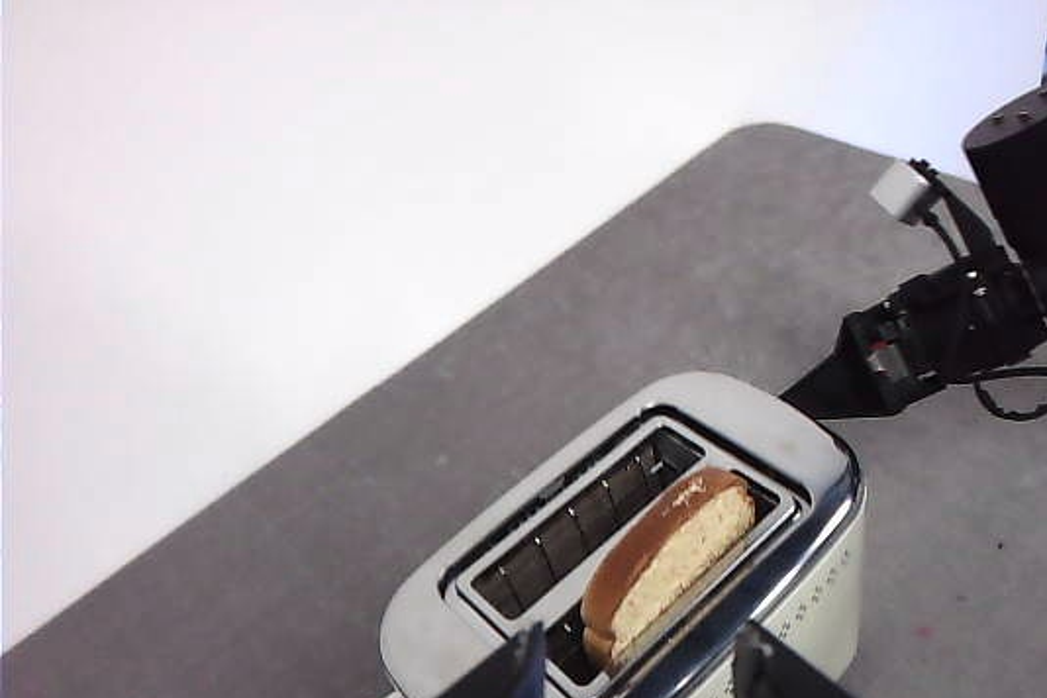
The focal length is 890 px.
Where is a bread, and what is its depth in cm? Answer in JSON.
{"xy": [702, 510], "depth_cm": 42.4}
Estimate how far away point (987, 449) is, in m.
0.685
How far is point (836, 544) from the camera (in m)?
0.444
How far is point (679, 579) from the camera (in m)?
0.420
